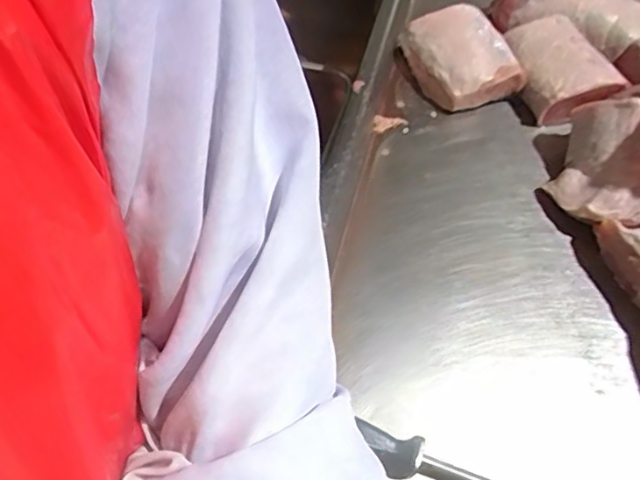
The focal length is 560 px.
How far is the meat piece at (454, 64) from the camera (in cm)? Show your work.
Edges: (435, 10), (483, 105)
True size ≈ 15.4 cm
Size in pixels = √((483 - 435)² + (105 - 10)²) = 106 px
Distance from the camera = focal length × true size / size in pixels = 560 × 15.4 / 106 = 81.4 cm
